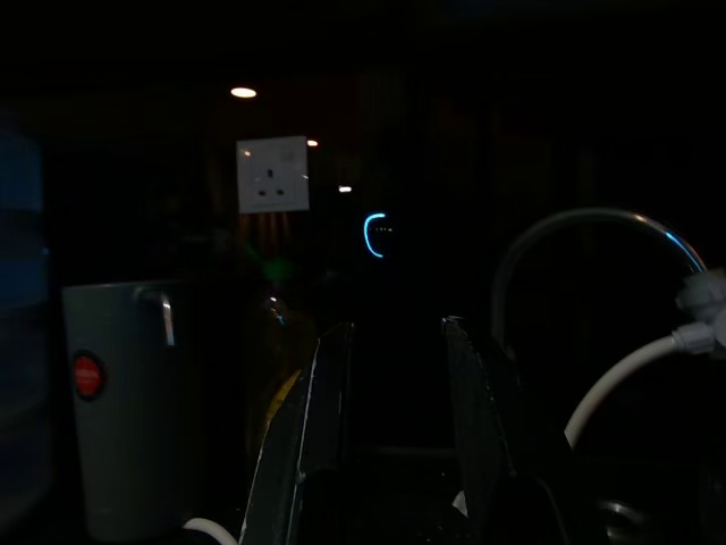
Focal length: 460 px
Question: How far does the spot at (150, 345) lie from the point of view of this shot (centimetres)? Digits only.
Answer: 41.3

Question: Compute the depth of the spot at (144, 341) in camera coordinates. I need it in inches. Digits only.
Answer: 16.2

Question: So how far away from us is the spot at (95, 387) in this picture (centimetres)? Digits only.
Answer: 40.5

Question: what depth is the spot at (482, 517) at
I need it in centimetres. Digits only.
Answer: 7.0

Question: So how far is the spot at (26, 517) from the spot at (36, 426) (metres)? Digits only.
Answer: 0.084

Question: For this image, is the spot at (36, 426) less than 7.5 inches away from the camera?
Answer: no

